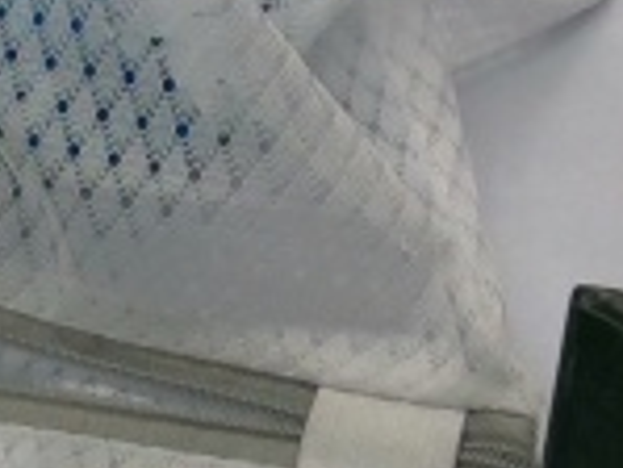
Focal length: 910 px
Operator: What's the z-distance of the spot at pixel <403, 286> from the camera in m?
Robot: It's 0.167m away.
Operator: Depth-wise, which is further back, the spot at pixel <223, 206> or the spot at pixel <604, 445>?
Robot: The spot at pixel <223, 206>.
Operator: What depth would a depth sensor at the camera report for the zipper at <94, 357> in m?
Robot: Maybe 0.163m.
